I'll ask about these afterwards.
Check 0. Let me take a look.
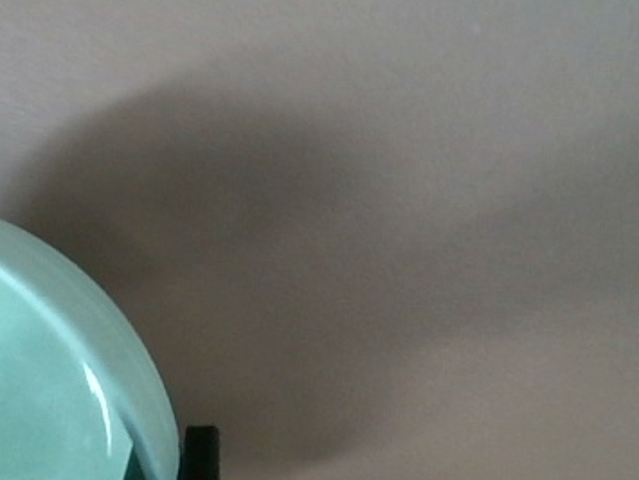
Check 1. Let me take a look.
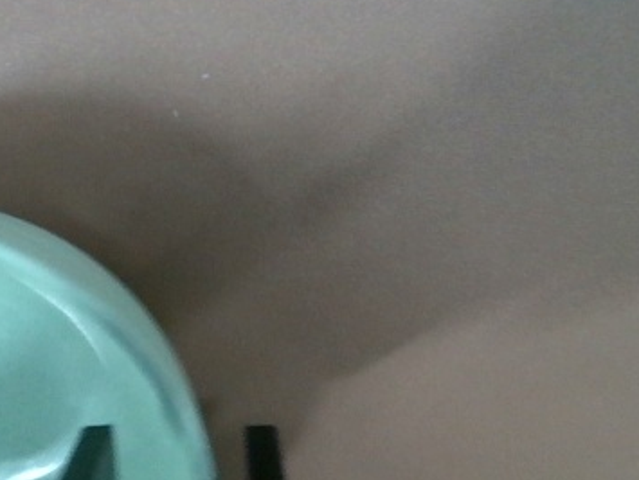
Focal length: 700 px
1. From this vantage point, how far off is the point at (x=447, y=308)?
19.6 cm
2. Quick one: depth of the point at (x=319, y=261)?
18.8 cm
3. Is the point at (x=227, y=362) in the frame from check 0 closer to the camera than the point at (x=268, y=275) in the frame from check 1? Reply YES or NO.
NO
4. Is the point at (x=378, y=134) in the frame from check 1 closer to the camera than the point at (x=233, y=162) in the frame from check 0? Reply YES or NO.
YES
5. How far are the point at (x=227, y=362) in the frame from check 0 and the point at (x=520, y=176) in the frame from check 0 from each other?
10.8 cm
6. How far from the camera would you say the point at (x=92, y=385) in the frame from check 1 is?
18.6 cm
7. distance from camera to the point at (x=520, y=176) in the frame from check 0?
21.2 cm
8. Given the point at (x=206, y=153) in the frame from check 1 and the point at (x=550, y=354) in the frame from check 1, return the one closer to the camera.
the point at (x=206, y=153) in the frame from check 1
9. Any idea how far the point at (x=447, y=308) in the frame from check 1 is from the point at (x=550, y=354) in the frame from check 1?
3.2 cm
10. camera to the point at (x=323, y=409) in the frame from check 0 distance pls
23.5 cm
